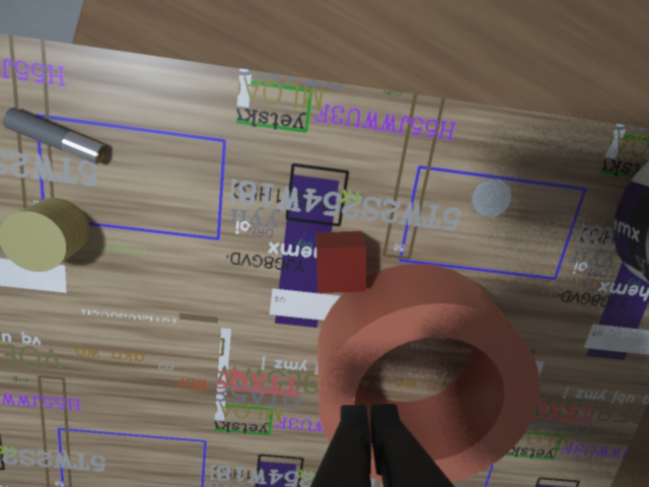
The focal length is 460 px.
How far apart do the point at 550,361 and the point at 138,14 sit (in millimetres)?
295

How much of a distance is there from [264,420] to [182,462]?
2.50 inches

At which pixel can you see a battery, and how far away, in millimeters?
[54,135], 219 millimeters

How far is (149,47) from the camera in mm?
217

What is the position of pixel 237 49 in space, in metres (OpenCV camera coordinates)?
(-0.041, -0.092, 0.219)

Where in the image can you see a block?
(341,262)

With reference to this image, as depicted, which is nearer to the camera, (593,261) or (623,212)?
(623,212)

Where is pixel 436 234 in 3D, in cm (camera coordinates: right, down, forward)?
(6.1, -0.5, 25.3)

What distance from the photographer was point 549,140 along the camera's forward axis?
0.238 meters

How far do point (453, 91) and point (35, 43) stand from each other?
19.9 centimetres

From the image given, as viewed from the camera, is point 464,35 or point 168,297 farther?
point 168,297

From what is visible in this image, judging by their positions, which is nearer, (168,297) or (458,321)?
(458,321)

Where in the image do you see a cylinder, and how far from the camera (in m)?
[44, 234], 0.220 m

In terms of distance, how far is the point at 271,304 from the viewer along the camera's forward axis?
26.5cm

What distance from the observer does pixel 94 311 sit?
0.862ft

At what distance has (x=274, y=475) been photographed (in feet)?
1.011

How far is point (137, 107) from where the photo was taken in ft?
0.740

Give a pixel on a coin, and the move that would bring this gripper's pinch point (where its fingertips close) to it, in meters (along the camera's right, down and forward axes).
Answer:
(491, 197), offset (0.077, -0.071, 0.122)

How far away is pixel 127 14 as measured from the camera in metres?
0.212

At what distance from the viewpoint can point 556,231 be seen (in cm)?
25.5

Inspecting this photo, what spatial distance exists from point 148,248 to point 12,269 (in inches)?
2.98
